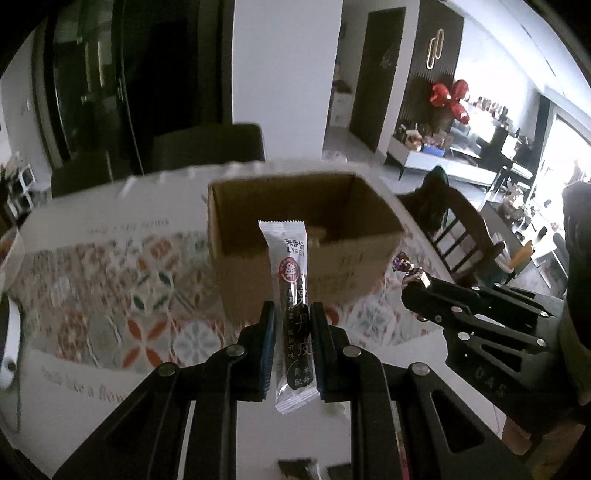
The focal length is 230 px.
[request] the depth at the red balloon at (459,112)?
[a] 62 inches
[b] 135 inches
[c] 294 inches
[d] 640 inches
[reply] a
